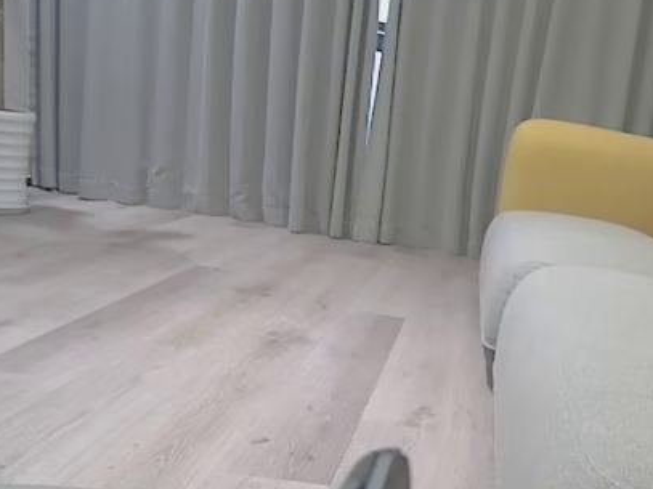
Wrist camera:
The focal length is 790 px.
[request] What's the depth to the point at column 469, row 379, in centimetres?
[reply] 187.9cm.
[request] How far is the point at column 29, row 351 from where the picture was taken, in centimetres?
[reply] About 180.5cm from the camera.
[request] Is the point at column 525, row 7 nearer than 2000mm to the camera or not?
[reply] No.
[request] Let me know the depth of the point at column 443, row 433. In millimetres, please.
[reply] It's 1521mm away.
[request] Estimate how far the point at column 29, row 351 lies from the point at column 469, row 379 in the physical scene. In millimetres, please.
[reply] Roughly 927mm.
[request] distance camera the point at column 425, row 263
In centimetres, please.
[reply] The point at column 425, row 263 sits about 340.0cm away.
